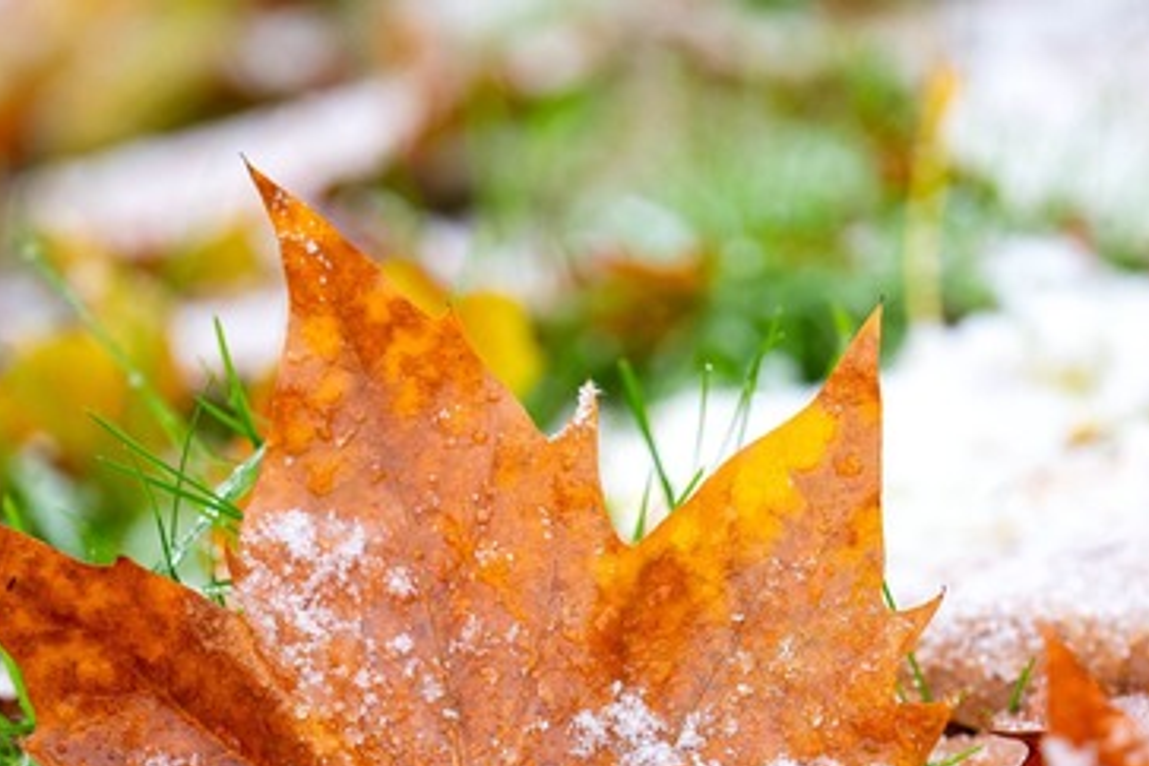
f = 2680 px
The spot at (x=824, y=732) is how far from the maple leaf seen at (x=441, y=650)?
0.057 meters.
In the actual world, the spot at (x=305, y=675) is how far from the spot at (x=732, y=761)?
0.063 meters.
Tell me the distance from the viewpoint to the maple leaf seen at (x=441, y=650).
0.391 meters.
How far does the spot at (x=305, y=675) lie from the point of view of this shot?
0.389 meters.
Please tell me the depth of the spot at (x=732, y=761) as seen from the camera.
0.385 meters.
